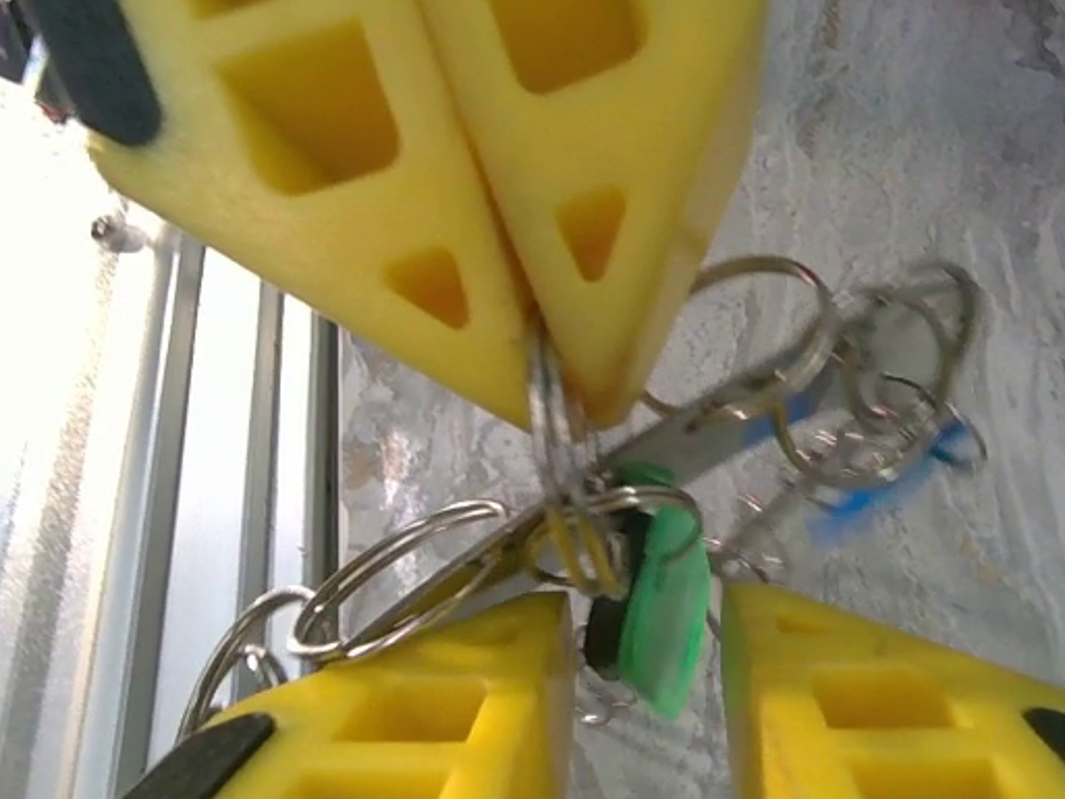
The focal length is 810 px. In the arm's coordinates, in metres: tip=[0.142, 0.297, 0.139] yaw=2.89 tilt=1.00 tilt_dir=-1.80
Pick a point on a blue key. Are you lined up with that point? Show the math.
Blue key: pixel (870, 490)
Spot straight below the gripper: (674, 728)
Offset right in the picture ≈ 0.056 m
Offset up in the picture ≈ 0.057 m
Picture right, in the arm's axes = (cos(yaw), sin(yaw)) = (cos(2.89), sin(2.89)) = (-0.969, 0.249)
Picture up, in the arm's axes = (-sin(yaw), cos(yaw)) = (-0.249, -0.969)
Move = offset right × picture right + offset up × picture up = 0.056 × (-0.969, 0.249) + 0.057 × (-0.249, -0.969) = (-0.068, -0.041) m
Goal = tip + move = (0.142, 0.297) + (-0.068, -0.041) = (0.074, 0.256) m
Length of the move = √((-0.068)² + (-0.041)²) = 0.079 m
Lined up (within 0.02 m)? 0.079 ≥ 0.02, so no
